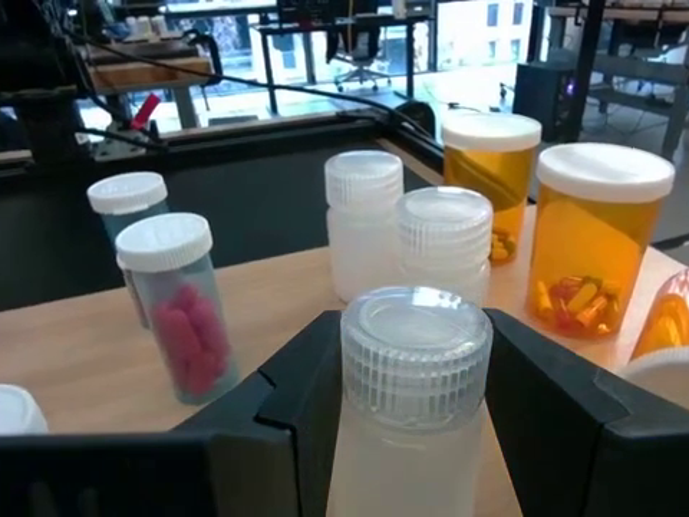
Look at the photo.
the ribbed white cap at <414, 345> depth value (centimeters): 9.2
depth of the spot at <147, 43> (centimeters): 157.7
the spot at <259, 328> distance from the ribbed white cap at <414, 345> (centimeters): 12.0
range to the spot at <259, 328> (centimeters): 20.0
